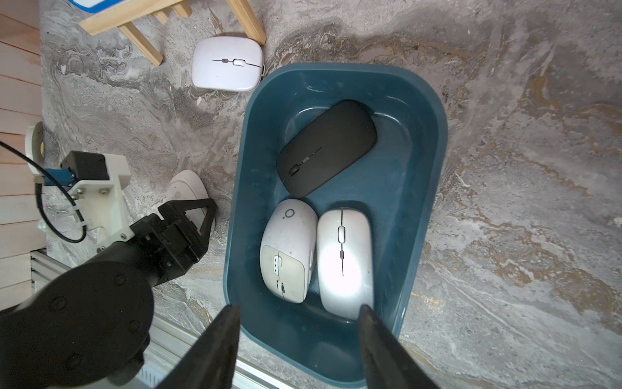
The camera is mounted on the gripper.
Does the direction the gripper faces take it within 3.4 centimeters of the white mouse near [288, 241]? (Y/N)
N.
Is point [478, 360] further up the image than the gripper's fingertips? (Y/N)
N.
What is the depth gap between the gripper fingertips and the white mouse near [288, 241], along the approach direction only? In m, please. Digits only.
0.121
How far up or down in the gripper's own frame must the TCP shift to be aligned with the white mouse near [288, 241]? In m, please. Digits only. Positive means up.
-0.058
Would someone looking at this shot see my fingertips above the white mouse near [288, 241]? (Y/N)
N.
